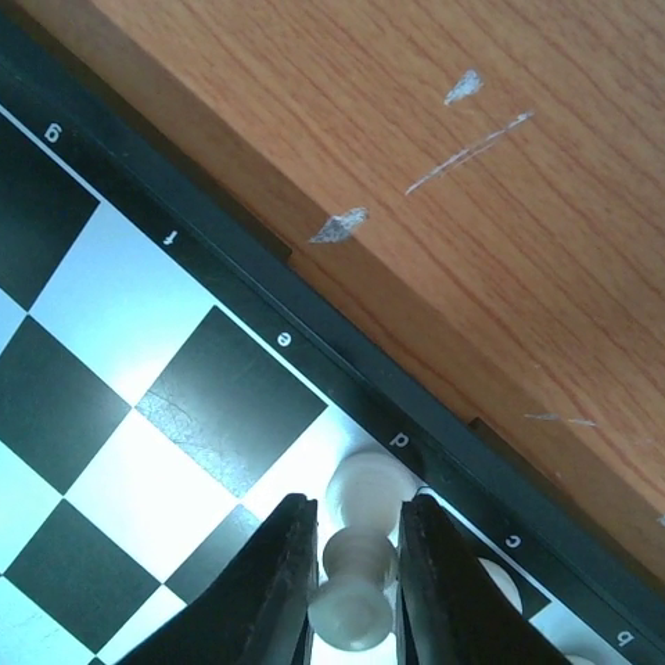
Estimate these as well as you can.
The distance separating the white pawn seen at (351, 613) from the fingertips is 2.1 cm.
